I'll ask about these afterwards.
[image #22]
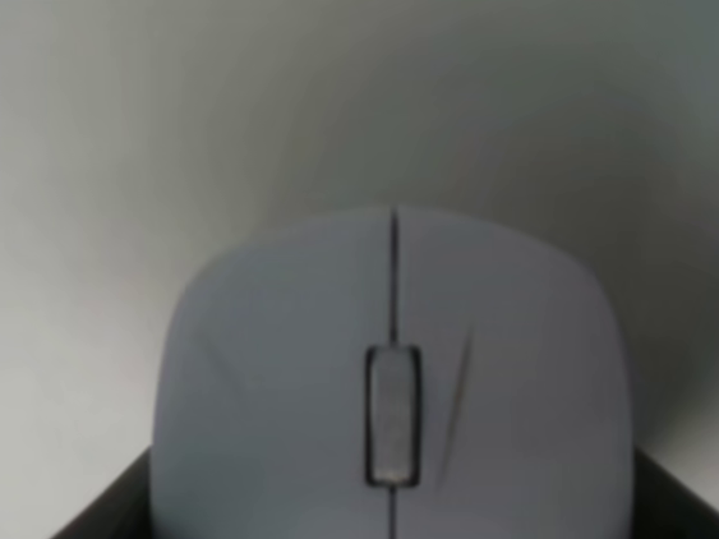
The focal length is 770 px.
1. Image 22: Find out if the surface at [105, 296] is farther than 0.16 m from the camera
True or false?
False
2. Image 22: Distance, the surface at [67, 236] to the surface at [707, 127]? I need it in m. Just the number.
0.091
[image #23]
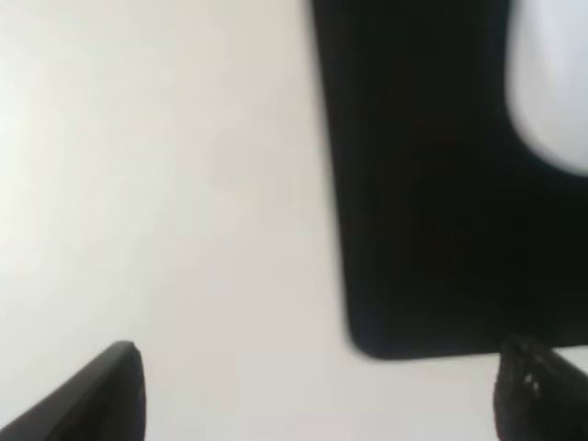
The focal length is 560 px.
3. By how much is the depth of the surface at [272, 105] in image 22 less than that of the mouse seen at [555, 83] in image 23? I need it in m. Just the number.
0.107
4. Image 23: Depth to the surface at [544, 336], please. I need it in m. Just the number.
0.249
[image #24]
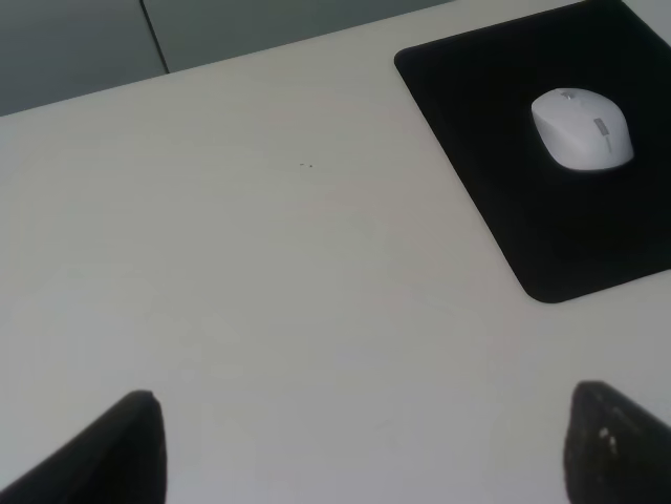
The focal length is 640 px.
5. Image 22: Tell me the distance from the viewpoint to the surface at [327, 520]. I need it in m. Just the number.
0.086
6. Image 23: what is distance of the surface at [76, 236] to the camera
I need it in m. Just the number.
0.235
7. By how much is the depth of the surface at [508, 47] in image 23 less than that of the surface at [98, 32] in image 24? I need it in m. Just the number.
0.448
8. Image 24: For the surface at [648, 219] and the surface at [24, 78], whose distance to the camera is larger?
surface at [24, 78]
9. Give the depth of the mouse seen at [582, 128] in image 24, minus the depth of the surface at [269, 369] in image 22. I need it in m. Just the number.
0.401
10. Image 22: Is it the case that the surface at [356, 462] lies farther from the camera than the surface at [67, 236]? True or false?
False
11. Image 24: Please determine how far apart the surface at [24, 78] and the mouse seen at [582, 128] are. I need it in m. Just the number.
0.560
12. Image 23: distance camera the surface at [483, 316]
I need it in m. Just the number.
0.244
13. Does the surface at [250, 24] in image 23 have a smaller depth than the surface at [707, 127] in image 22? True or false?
False
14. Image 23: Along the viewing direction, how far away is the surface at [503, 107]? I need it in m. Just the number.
0.219
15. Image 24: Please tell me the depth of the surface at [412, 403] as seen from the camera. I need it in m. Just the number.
0.399
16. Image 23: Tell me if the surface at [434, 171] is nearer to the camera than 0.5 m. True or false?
True
